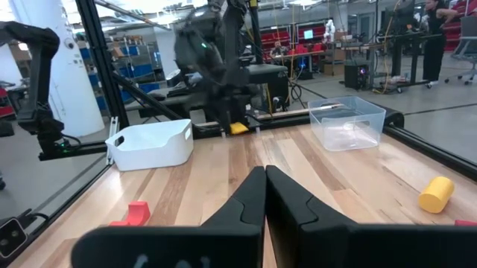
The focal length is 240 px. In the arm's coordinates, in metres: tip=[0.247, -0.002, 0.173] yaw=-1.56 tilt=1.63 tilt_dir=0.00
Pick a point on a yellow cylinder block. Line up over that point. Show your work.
Yellow cylinder block: at (434, 196)
Where the gripper would land: below the picture
Gap right in the picture ≈ 0.235 m
Gap up in the picture ≈ 0.189 m
Picture right, in the arm's axes = (cos(yaw), sin(yaw)) = (cos(-1.56), sin(-1.56)) = (0.011, -1.000)
Picture up, in the arm's axes = (-sin(yaw), cos(yaw)) = (1.000, 0.011)
Move = gap right * picture right + gap up * picture up = 0.235 * (0.011, -1.000) + 0.189 * (1.000, 0.011) = (0.192, -0.233) m
Target = tip + move = (0.247, -0.002) + (0.192, -0.233) = (0.439, -0.235) m
Distance to move = sqrt(0.192^2 + (-0.233)^2) = 0.302 m
Lined up already (within 0.02 m)? 0.302 >= 0.02, so no
